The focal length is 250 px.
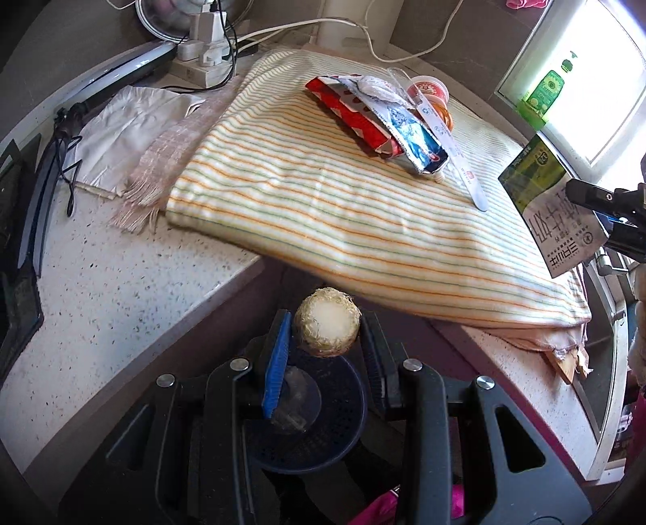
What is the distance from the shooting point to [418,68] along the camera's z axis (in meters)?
0.512

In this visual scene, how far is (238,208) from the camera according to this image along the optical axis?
0.550ft

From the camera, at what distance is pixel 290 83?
28.4cm

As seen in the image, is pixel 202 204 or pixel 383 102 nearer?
pixel 202 204

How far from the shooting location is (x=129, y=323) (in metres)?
0.131

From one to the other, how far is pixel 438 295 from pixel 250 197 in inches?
6.40

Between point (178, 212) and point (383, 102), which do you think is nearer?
point (178, 212)

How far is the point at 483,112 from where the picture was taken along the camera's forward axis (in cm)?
47.0

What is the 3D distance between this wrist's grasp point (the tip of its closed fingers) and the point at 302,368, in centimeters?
50.0

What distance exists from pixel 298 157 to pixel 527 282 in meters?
0.259

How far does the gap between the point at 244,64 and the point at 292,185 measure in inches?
13.16

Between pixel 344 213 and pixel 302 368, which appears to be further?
pixel 302 368

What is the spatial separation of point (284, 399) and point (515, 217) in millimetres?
595

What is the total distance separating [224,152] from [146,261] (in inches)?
4.31

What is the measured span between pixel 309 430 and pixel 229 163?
575mm

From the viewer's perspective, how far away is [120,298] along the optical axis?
5.34 inches

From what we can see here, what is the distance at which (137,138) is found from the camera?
199mm

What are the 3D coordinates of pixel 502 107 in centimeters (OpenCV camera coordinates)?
(46.3, -38.4, 43.2)

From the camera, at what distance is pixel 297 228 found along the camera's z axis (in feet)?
0.578

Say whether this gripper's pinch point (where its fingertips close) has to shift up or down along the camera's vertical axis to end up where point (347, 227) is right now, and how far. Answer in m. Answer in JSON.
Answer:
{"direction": "up", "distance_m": 0.057}

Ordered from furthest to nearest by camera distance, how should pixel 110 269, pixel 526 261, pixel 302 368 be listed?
pixel 302 368 → pixel 526 261 → pixel 110 269

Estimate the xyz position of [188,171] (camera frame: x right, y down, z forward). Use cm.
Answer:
(-10.4, -6.5, 16.4)

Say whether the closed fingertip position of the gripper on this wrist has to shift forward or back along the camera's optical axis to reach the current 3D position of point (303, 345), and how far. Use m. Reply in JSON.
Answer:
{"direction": "back", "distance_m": 0.023}

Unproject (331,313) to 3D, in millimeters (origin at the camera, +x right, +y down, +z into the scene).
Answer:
(4, 26, 110)

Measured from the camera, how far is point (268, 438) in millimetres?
442

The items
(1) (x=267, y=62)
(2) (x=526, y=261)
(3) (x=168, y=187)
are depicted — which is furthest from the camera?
(1) (x=267, y=62)

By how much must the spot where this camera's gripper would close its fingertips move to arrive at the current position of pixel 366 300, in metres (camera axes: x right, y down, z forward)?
(0.033, -0.001, 0.056)
